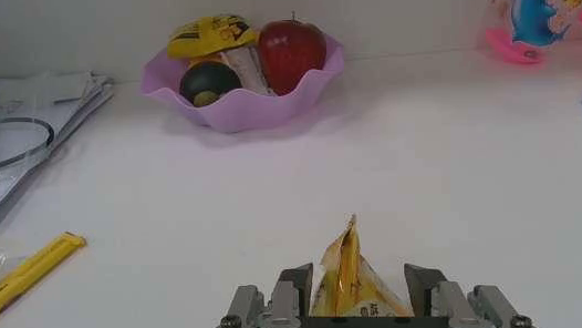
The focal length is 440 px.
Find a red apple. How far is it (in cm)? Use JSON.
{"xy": [291, 48], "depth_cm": 45.6}
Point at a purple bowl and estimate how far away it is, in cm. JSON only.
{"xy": [247, 102], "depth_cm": 39.5}
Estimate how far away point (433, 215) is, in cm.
32.5
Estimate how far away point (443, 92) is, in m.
0.494
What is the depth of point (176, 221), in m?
0.335
